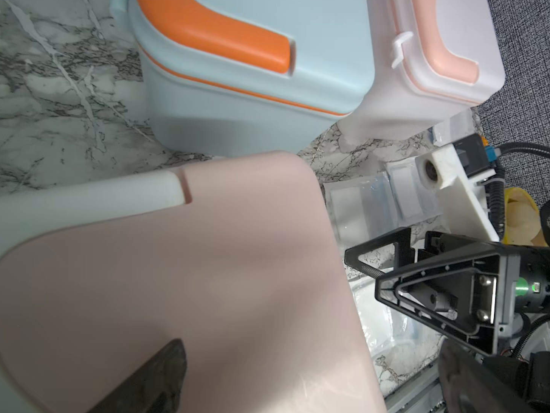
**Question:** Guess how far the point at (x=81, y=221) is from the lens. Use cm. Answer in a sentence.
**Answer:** The camera is separated from the point at (x=81, y=221) by 9.9 cm.

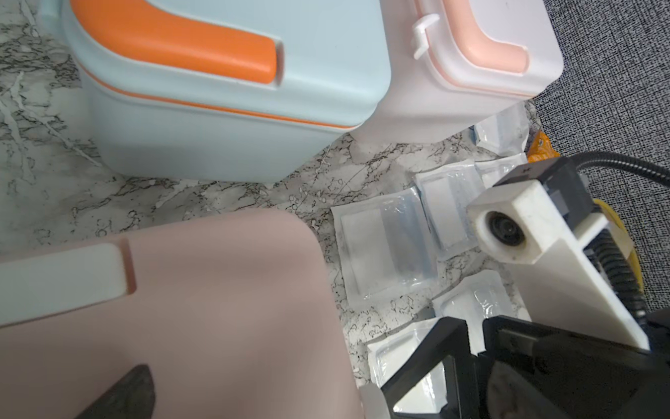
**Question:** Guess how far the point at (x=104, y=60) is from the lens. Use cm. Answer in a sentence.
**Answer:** The camera is separated from the point at (x=104, y=60) by 11.8 cm.

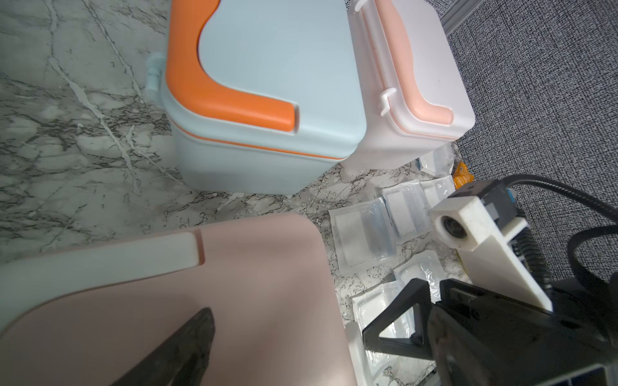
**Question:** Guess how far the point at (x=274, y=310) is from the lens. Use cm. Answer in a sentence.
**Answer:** The camera is separated from the point at (x=274, y=310) by 10.4 cm.

